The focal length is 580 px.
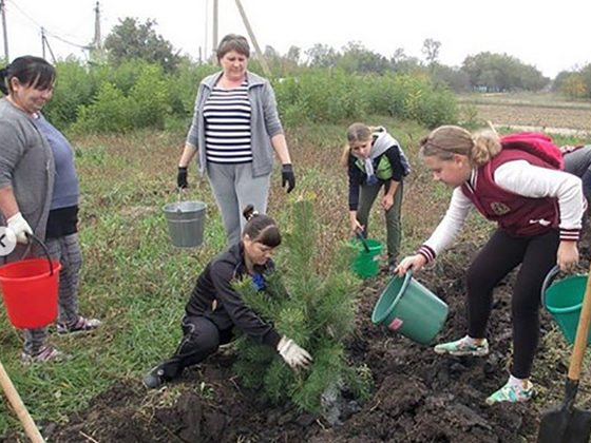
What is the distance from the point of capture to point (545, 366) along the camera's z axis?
3.19 meters

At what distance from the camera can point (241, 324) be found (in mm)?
2765

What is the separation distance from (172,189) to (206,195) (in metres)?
0.59

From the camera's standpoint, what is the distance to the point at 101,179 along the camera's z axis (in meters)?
7.83

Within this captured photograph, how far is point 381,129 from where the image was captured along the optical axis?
4571mm

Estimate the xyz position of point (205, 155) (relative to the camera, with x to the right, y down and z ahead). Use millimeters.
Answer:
(-629, -460, 4062)

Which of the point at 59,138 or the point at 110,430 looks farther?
the point at 59,138

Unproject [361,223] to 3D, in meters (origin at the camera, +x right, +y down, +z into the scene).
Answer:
(0.55, 0.01, 4.84)

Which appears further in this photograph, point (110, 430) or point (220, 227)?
point (220, 227)

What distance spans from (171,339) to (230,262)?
0.95 metres

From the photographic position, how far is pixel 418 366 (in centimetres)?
317

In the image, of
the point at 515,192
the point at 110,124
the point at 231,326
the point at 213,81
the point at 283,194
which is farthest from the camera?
the point at 110,124

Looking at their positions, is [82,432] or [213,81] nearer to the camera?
[82,432]

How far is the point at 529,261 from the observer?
2.68m

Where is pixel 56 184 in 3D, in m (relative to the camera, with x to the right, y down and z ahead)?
(-1.36, -0.21, 3.31)

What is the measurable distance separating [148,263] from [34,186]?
1716 mm

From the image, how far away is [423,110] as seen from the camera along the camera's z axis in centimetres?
1482

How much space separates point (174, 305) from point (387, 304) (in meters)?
1.61

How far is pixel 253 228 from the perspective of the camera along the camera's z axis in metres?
2.74

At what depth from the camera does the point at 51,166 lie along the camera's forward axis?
3.16 m

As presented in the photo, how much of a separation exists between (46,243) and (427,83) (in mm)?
14523

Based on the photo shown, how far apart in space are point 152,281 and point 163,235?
1095 mm

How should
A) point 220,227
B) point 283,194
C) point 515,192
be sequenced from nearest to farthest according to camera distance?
point 515,192 < point 220,227 < point 283,194
